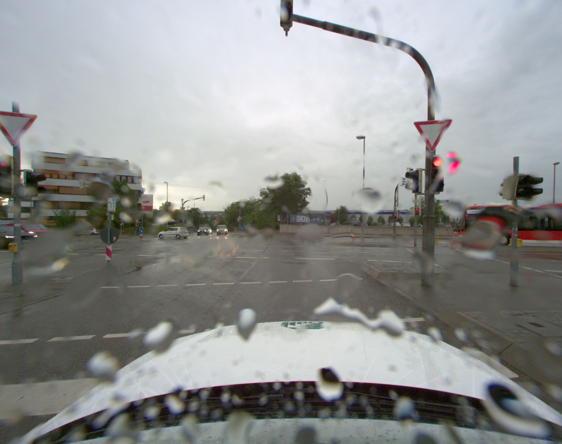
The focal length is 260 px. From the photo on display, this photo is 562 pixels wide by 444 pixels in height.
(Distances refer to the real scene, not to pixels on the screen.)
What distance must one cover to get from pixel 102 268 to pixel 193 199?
1395 inches

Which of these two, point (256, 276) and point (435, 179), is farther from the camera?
point (256, 276)

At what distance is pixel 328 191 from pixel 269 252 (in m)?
26.3

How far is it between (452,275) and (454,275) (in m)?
0.06

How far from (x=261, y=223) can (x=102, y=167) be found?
3808cm

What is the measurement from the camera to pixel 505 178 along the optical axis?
651 cm

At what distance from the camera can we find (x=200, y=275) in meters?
8.17

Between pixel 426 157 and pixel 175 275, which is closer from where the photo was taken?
pixel 426 157

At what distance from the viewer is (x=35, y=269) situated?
1079cm

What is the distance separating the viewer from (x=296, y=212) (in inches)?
1982

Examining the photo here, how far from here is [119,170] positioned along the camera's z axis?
62.9 m

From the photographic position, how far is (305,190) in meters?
50.3

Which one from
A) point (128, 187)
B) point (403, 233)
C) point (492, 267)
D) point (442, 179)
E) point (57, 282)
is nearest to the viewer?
point (442, 179)

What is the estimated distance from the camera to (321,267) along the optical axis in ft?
29.5

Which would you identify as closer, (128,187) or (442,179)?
(442,179)

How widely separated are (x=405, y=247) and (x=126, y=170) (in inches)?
2575

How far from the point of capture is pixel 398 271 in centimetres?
732

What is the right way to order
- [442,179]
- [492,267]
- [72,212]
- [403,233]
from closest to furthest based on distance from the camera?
[442,179], [492,267], [403,233], [72,212]

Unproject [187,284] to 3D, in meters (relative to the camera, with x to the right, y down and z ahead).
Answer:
(-2.44, 1.62, 7.09)

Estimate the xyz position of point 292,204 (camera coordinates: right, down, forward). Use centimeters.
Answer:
(232, -313, 4934)

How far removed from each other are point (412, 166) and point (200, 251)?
13334mm

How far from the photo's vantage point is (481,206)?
61.0 feet

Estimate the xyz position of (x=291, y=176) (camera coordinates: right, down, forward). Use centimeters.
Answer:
(210, -861, 5058)
